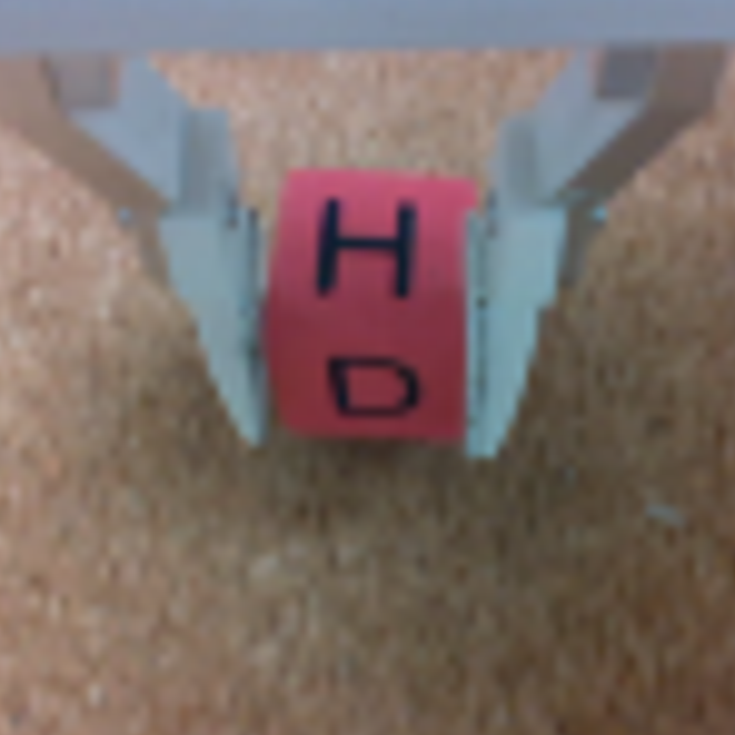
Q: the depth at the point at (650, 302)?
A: around 21.0 cm
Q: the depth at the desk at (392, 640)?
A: around 17.8 cm
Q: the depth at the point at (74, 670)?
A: around 17.7 cm
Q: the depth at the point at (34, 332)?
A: around 21.1 cm
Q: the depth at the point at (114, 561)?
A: around 18.6 cm
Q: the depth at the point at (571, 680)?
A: around 17.3 cm
